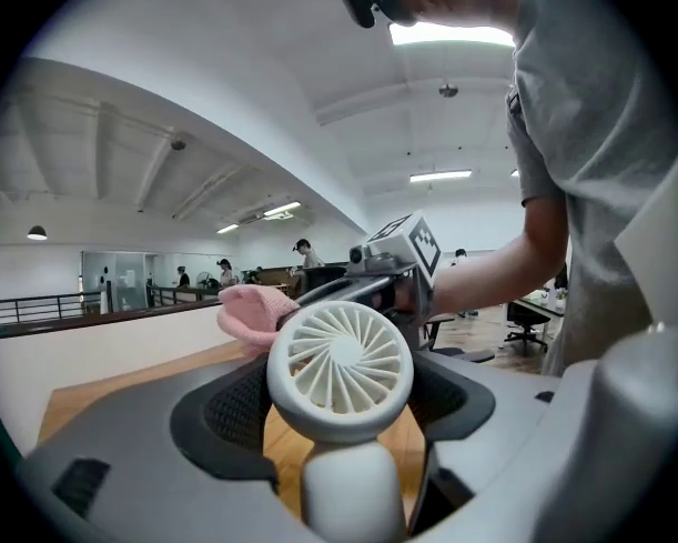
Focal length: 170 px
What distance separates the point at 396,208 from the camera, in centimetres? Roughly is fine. 427 centimetres.
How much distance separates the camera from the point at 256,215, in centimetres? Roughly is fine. 427 centimetres.
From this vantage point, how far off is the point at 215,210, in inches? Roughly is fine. 179 inches.
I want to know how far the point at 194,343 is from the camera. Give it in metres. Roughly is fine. 0.66 metres.
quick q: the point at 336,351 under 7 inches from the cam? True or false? True.
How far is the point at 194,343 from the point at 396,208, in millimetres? 4762 millimetres.
